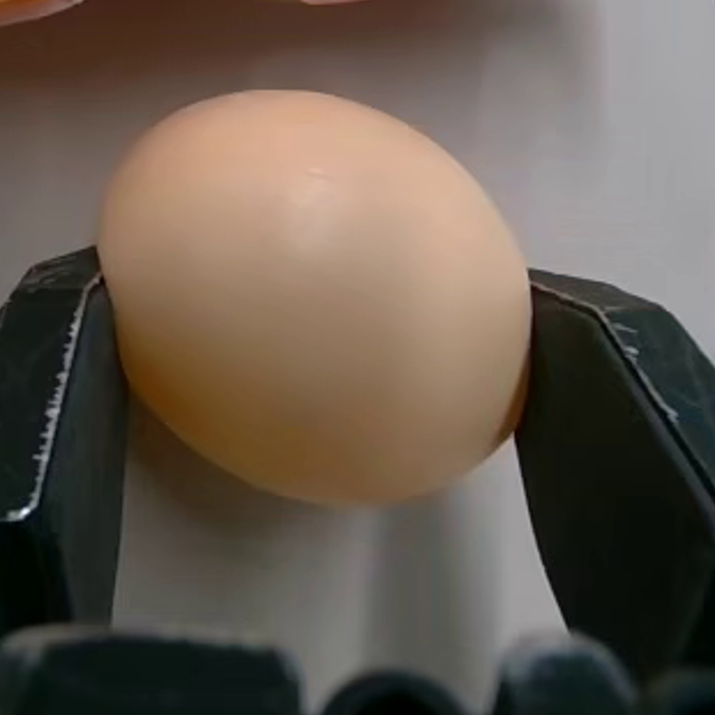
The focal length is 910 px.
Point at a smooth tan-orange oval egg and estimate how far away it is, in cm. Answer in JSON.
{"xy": [312, 298], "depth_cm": 7.6}
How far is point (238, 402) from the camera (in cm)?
7.9
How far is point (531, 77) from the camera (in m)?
0.139
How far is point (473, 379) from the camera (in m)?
0.081
